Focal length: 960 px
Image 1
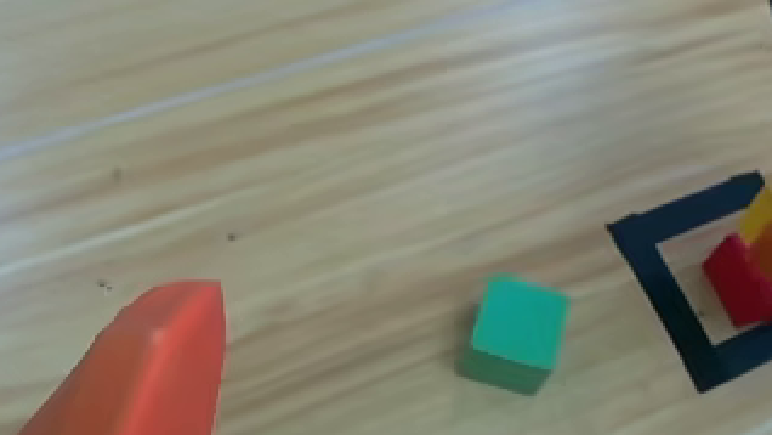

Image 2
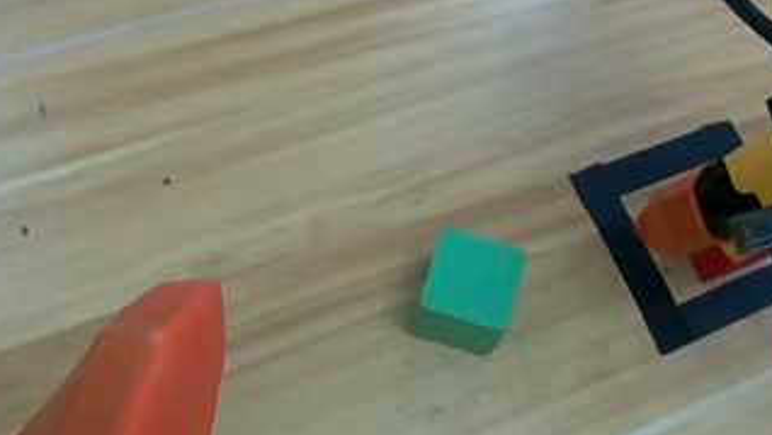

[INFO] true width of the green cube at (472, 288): 1.7 inches
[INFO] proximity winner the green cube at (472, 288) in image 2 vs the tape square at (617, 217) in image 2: the green cube
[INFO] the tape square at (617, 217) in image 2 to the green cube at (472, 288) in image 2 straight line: 4.3 inches
